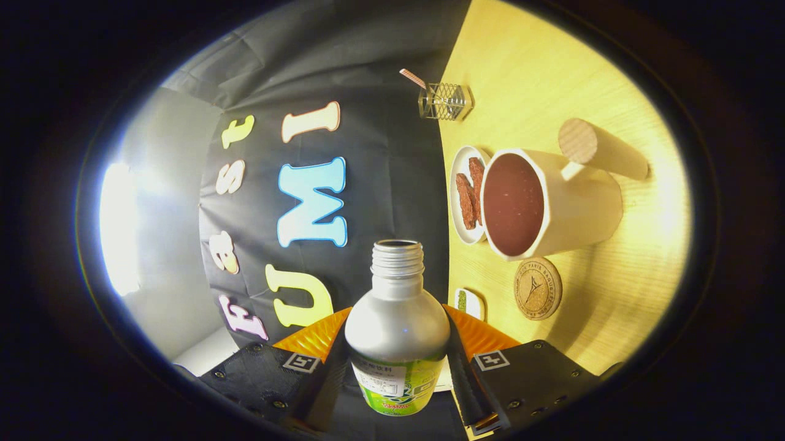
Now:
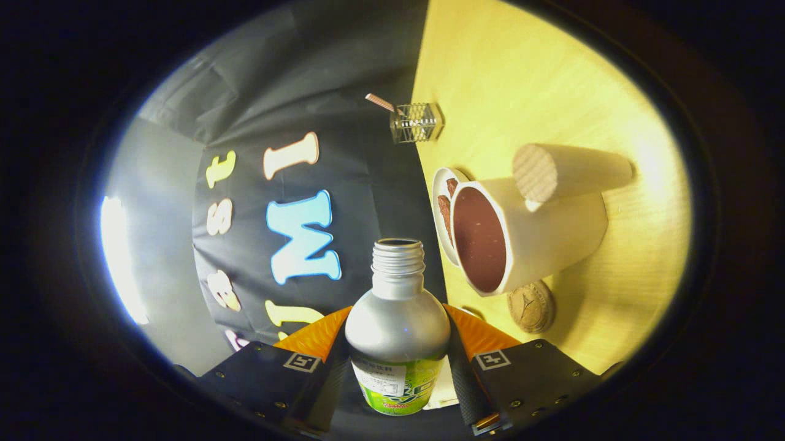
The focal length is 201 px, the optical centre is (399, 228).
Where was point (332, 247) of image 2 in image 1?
[341, 213]
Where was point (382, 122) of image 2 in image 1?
[410, 97]
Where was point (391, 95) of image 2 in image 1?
[421, 74]
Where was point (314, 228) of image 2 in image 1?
[326, 192]
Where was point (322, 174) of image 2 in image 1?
[341, 142]
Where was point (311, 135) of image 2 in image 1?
[334, 104]
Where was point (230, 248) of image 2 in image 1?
[237, 209]
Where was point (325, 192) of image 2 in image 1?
[341, 159]
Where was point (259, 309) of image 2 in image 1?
[257, 273]
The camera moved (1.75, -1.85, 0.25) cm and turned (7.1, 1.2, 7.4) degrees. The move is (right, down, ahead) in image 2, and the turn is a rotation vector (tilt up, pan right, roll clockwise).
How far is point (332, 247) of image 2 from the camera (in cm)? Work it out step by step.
In image 1: (341, 213)
Lens distortion: small
With the camera's turn undone = (341, 213) rotated by (-7.1, -1.2, -7.4) degrees = (337, 246)
Parallax in x = 337 - 332 = 5 px, too small to triangulate
Depth by eye ~ 64.8 cm
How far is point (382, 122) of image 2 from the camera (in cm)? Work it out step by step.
In image 1: (410, 97)
Lens distortion: too large to triangulate
Depth by eye ~ 67.6 cm
